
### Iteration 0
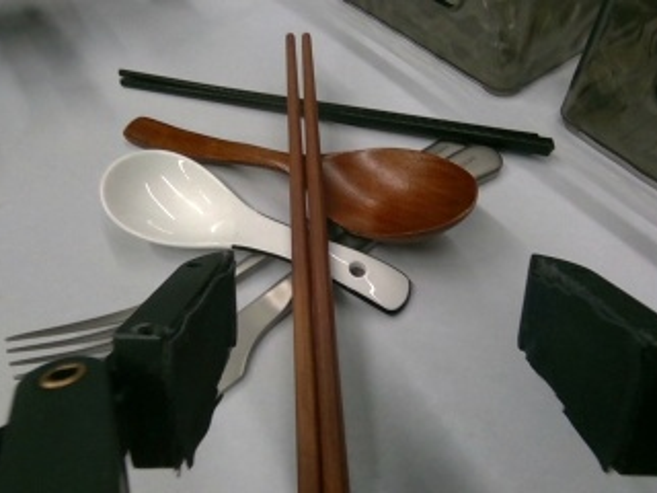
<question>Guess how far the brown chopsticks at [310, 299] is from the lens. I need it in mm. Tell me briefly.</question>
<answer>Roughly 149 millimeters.</answer>
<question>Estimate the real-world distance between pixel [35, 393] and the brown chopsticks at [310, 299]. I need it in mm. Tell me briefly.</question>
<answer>Just about 95 millimeters.</answer>

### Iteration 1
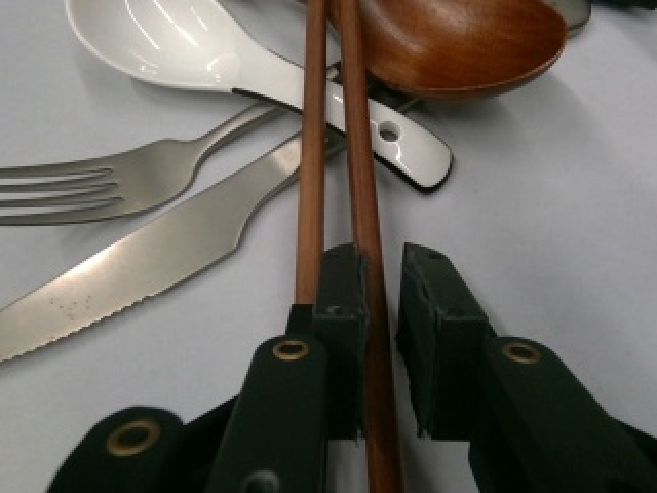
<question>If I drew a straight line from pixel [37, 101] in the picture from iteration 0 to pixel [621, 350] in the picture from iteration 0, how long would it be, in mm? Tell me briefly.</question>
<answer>Around 319 millimeters.</answer>

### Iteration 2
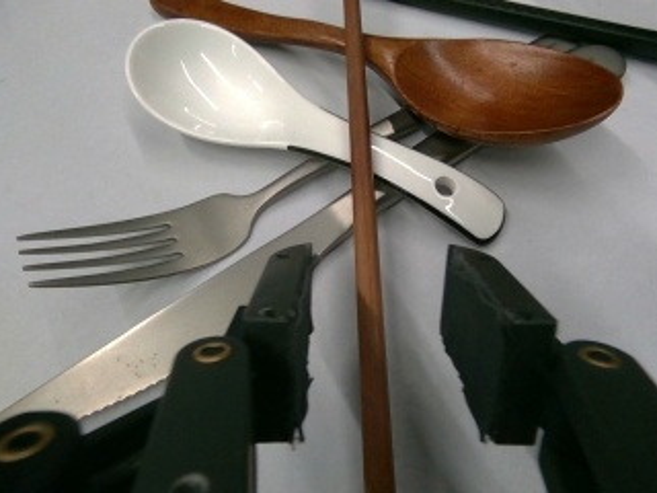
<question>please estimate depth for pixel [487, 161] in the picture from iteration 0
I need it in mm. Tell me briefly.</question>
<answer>I'd estimate 189 millimeters.</answer>
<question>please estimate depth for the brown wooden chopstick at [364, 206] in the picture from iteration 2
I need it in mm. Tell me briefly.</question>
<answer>Roughly 106 millimeters.</answer>

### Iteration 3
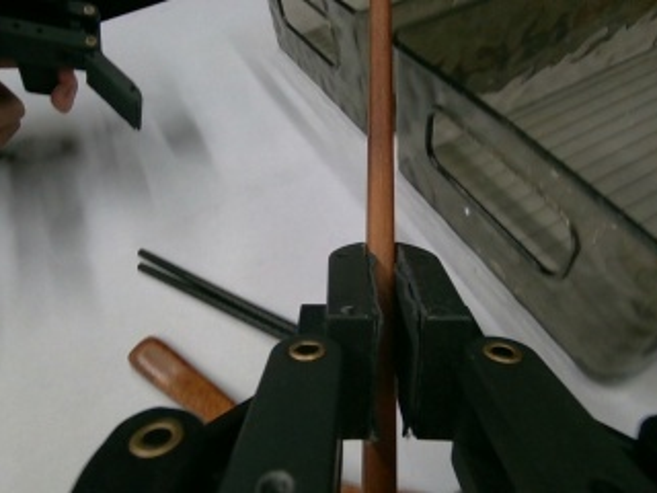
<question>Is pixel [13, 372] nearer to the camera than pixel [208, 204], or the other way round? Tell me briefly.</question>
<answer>Closer: pixel [13, 372]</answer>
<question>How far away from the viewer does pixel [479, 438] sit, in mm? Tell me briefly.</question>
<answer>Pixel [479, 438] sits about 66 millimeters away.</answer>
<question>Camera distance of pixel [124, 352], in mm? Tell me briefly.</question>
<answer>Roughly 206 millimeters.</answer>
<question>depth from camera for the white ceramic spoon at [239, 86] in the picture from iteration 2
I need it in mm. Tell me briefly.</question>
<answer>Close to 154 millimeters.</answer>

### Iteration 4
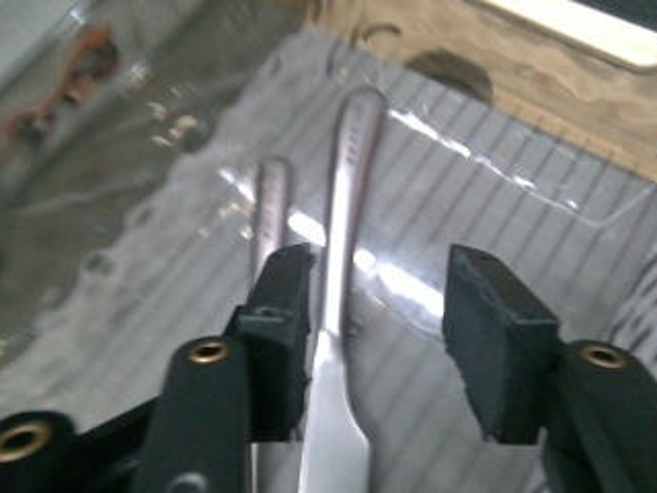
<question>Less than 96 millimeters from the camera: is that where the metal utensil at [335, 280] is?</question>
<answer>No</answer>
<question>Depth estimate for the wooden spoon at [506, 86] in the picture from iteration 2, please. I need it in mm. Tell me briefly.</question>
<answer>About 130 millimeters.</answer>
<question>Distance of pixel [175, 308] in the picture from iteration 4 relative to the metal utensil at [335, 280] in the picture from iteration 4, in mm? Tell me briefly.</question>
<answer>62 millimeters or so.</answer>
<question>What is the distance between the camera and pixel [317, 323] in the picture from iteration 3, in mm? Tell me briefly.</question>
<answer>Approximately 86 millimeters.</answer>
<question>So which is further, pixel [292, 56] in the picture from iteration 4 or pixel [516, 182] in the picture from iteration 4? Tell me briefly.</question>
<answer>Pixel [292, 56] in the picture from iteration 4 is more distant.</answer>
